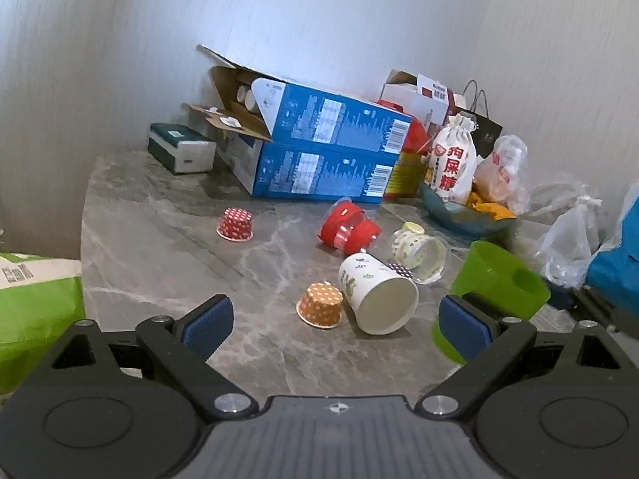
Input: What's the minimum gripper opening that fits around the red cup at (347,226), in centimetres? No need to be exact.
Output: Somewhere near 7 cm.
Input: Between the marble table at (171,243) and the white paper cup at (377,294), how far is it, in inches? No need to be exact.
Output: Roughly 10 in in a straight line.
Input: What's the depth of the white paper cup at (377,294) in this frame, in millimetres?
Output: 338 mm from the camera.
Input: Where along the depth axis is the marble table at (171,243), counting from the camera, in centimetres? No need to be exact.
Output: The camera is 40 cm from the marble table at (171,243).
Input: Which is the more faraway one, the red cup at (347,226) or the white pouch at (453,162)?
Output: That would be the white pouch.
